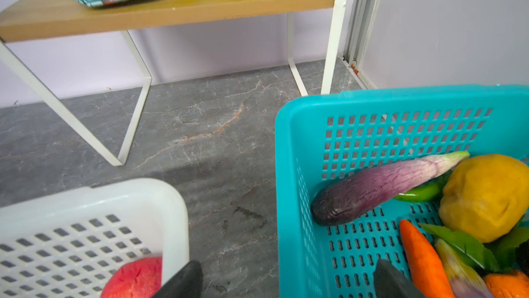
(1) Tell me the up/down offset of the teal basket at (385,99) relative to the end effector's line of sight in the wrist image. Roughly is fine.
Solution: I'd say 49 millimeters up.
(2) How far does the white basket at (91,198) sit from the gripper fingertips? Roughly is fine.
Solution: Estimated at 135 millimeters.
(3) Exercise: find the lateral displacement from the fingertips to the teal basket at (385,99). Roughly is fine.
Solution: 92 millimeters to the right.
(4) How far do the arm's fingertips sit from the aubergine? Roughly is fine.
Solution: roughly 145 millimeters
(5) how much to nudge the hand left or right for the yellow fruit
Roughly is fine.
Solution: Approximately 171 millimeters to the right.
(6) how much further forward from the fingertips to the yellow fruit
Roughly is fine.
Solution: The yellow fruit is 77 millimeters ahead.
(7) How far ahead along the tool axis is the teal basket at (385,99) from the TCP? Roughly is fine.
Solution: 125 millimeters along the approach axis.
